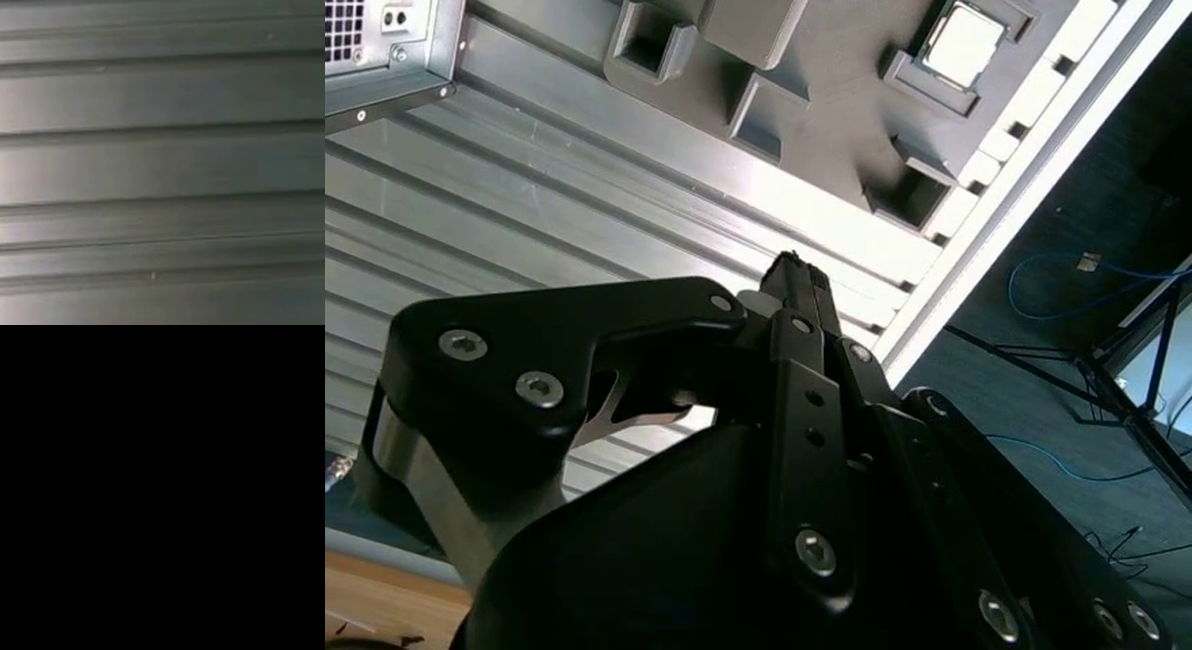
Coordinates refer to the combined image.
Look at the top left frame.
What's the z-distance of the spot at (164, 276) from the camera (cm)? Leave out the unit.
35.7
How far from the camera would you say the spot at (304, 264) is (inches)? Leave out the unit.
14.3
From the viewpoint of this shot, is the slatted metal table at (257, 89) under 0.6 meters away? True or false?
true
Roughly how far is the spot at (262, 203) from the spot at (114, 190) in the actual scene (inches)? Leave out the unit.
3.3
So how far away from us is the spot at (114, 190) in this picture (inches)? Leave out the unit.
14.3
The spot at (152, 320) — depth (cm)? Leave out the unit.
35.2
